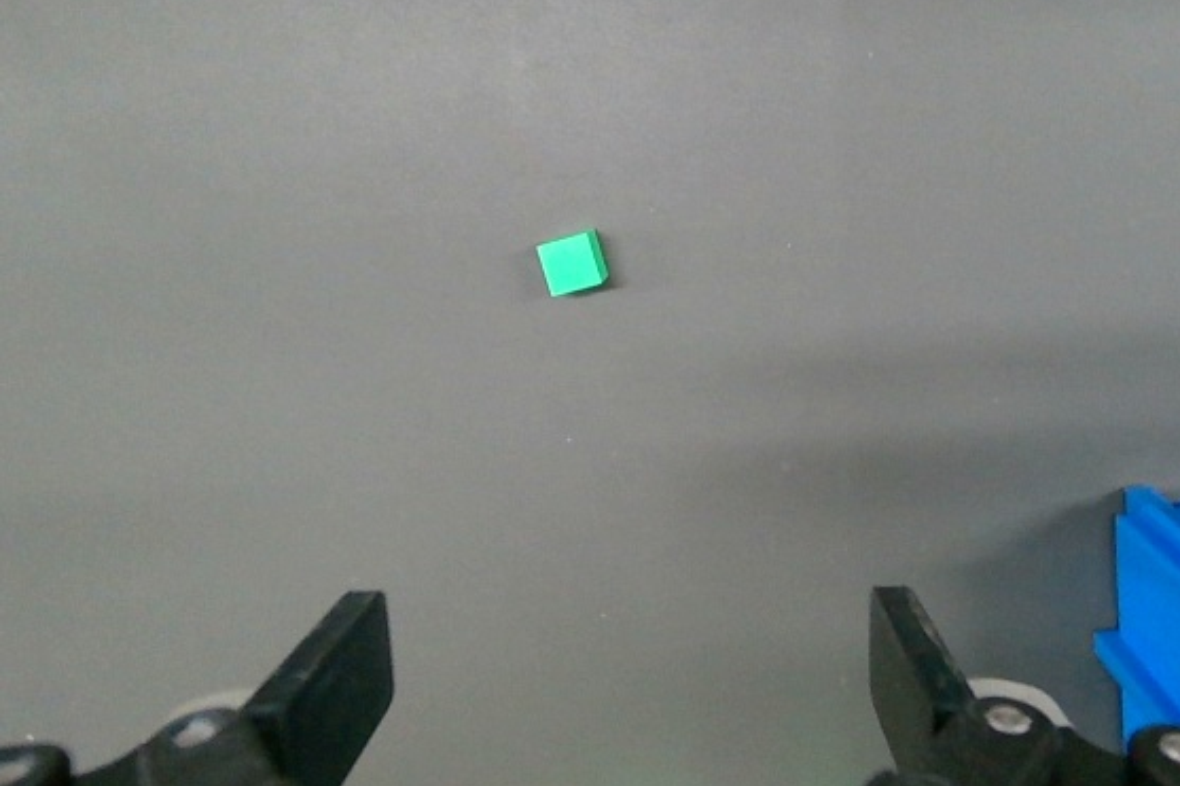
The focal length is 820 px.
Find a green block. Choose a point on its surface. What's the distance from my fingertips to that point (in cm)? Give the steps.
Where the fingertips would meet: pixel (633, 643), depth ≈ 16.4 cm
Green block: pixel (573, 259), depth ≈ 56.0 cm
Forward = object depth − fingertip depth = 56.0 − 16.4 = 39.6 cm
Right of the fingertips ≈ -6.5 cm
Down from the fingertips ≈ -11.2 cm
Total distance = √(forward² + right² + down²) = √(39.6² + (-6.5)² + (-11.2)²) = 41.7 cm
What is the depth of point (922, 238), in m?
0.56
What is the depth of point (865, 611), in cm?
61.8
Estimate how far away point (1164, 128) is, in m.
0.55
